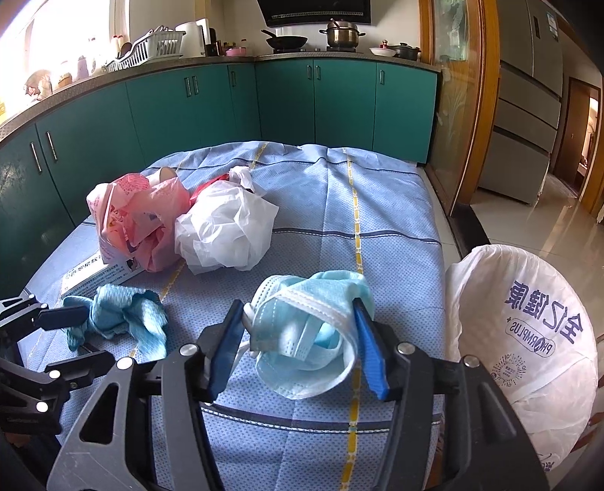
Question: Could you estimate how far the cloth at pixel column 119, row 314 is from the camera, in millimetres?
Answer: 134 mm

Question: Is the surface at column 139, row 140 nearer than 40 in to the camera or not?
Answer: yes

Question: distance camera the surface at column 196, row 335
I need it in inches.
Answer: 5.6 in

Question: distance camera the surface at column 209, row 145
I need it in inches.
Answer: 42.7 in

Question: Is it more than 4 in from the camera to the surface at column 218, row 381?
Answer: no

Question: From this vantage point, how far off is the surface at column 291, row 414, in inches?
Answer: 4.1 in

